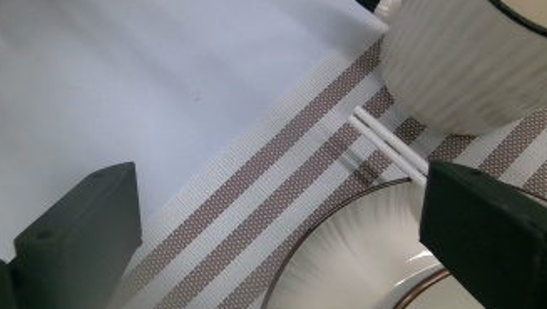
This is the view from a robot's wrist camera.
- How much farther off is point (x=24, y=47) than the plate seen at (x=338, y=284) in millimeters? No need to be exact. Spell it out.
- forty-four millimetres
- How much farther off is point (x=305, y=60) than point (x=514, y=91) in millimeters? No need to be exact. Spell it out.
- seventy-five millimetres
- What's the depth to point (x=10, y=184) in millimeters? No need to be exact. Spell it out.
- two hundred four millimetres
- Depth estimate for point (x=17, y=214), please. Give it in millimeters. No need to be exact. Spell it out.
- two hundred millimetres
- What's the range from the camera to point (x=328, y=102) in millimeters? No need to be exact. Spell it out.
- two hundred sixteen millimetres
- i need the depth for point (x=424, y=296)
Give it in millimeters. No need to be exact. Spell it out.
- one hundred eighty-three millimetres
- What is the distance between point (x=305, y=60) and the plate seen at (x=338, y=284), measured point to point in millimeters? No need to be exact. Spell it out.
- one hundred thirty millimetres
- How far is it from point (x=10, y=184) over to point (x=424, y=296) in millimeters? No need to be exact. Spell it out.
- two hundred thirty-seven millimetres
